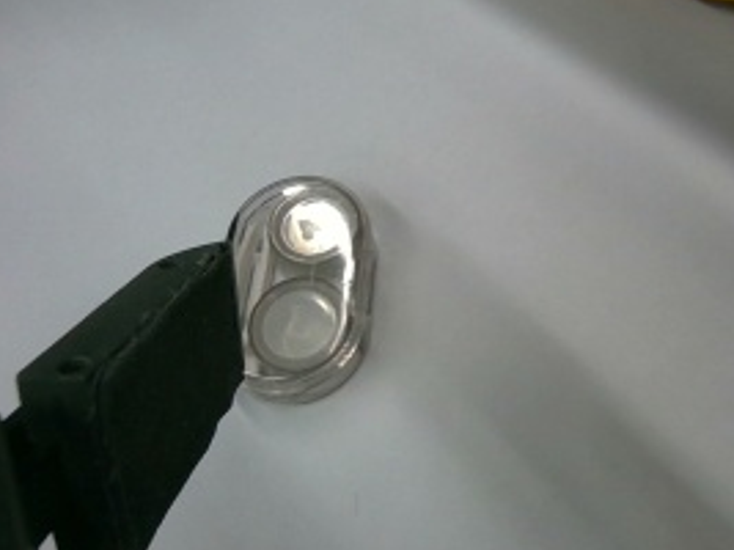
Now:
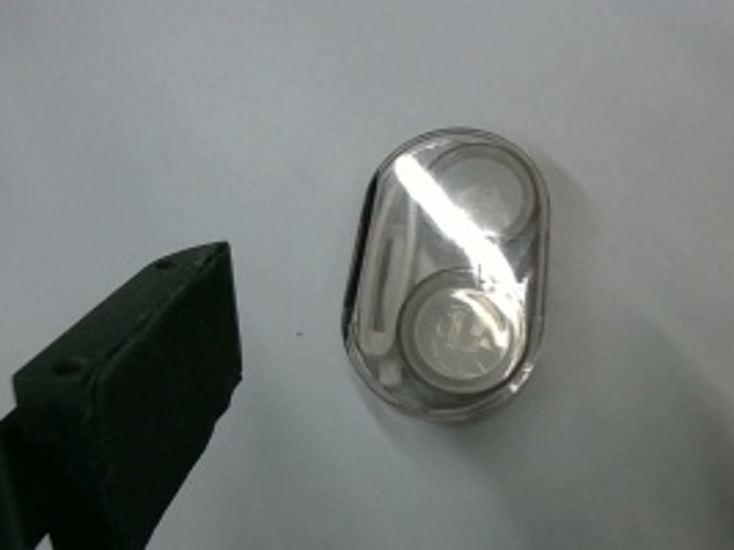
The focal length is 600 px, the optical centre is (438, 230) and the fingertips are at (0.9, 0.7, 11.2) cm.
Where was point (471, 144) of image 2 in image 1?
[311, 187]
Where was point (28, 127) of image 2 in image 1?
out of view
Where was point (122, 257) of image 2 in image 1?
[35, 302]
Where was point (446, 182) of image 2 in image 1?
[290, 216]
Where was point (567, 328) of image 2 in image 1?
[395, 321]
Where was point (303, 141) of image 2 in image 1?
[186, 197]
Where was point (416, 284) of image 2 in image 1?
[265, 292]
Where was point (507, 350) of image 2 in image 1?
[333, 333]
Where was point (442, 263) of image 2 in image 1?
[286, 275]
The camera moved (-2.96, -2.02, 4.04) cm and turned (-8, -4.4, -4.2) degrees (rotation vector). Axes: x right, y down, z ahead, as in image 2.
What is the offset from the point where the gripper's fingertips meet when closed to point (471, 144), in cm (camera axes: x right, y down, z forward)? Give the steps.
Match in image 1: (311, 187)
Lens distortion: small
Corrected for the turn = (311, 187) rotated by (8, 4.4, 4.2) degrees = (363, 95)
Parallax in x = 363 − 471 = -108 px
Pixels from centre = 363 − 438 = -75 px
Depth = (focal length × move right − pixels from centre × move ahead) / parallax = (600 × (-2.96) − (-75) × 4.04) / (-108) = (-1776 − (-303)) / (-108) = -1473 / (-108) = 13.6 cm
Right of the camera = (x − centre x) × depth / focal length = (471 − 438) × 13.6 / 600 = 0.7 cm
Down from the camera = (y − centre y) × depth / focal length = (144 − 230) × 13.6 / 600 = -1.9 cm
From the fingertips = (right, down, depth) − fingertips = (0.7, -1.9, 13.6) − (0.9, 0.7, 11.2) = (-0.2, -2.6, 2.4) cm
Between the fingers? no
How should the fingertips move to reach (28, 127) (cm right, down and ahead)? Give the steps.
Match in image 1: out of view, so can't triangulate
Depth by eye ≈ 17.3 cm
Right of the camera ≈ -12.0 cm
Down from the camera ≈ -3.0 cm
From the fingertips = (right, down, depth) − fingertips = (-12.0, -3.0, 17.3) − (0.9, 0.7, 11.2) = (-12.9, -3.7, 6.1) cm
Between the fingers? no
